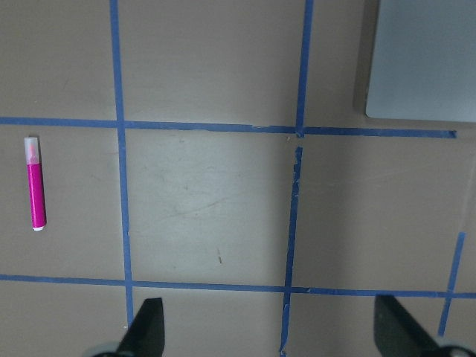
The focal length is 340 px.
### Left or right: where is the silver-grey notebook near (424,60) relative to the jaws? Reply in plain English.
Right, as far as I can tell.

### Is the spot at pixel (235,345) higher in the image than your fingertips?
No.

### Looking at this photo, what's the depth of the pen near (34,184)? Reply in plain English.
I'd estimate 18.5 inches.

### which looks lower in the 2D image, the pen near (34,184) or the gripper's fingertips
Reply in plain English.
In the 2D image, the gripper's fingertips appear lower than the pen near (34,184).

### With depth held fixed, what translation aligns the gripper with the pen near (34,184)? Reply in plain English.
11.6 inches to the left and 0.7 inches up in the end effector's frame.

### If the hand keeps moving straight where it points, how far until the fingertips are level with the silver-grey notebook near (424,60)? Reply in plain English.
Approximately 10.9 inches.

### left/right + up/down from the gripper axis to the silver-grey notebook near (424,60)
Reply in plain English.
To center the silver-grey notebook near (424,60) on the tool axis, the gripper moves 8.4 inches to the right and 6.9 inches up.

